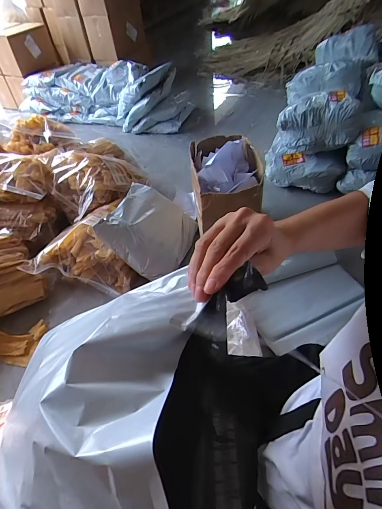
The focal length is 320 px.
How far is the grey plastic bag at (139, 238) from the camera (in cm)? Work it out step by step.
Edge pixels: (119, 204), (182, 261)
Real size: about 31.1 cm
Size in pixels = sqrt((182 - 119)^2 + (261 - 204)^2) = 85 px
Distance from the camera = focal length * real size / size in pixels = 320 * 31.1 / 85 = 117.1 cm
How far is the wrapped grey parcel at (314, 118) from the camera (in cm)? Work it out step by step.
Edge pixels: (276, 127), (363, 112)
Real size: about 34.0 cm
Size in pixels = sqrt((363 - 276)^2 + (127 - 112)^2) = 88 px
Distance from the camera = focal length * real size / size in pixels = 320 * 34.0 / 88 = 123.6 cm
